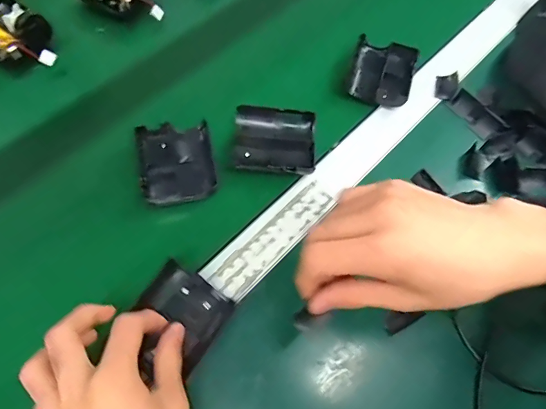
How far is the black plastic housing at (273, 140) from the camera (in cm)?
39.2
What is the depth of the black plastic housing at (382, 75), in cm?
43.9
